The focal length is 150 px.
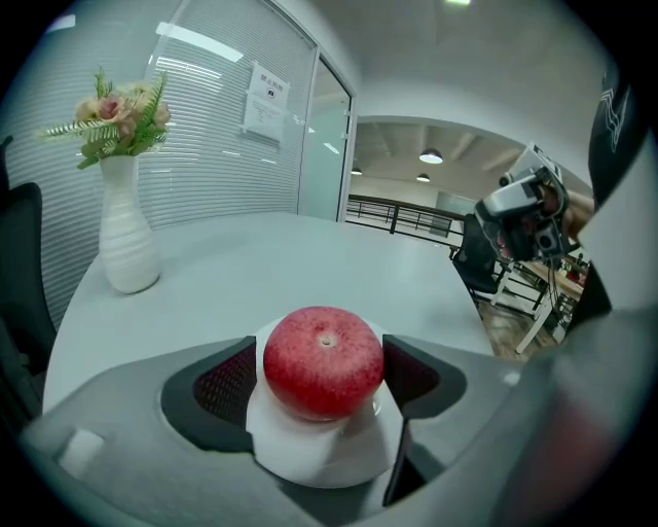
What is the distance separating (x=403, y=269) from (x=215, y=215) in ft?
2.93

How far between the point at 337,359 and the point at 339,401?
0.78 inches

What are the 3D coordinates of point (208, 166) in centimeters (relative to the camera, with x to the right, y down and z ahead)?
(-59.3, -47.3, 58.1)

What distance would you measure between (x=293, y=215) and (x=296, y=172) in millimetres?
477

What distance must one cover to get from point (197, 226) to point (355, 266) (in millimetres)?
654

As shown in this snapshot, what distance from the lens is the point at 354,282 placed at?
264mm

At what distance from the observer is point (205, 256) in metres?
0.29

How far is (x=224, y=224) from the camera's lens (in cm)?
58.2

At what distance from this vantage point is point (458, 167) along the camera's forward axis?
3.75 metres

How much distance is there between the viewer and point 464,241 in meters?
1.40

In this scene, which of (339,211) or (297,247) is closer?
(297,247)

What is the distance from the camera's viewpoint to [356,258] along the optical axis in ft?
1.21

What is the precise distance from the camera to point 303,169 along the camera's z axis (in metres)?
1.20

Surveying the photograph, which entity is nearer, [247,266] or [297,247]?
[247,266]

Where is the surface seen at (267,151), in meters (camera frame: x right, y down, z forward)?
(-0.395, -0.720, 0.854)

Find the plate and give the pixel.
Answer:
(318, 452)

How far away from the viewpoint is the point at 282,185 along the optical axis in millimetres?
1063

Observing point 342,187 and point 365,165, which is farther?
point 365,165
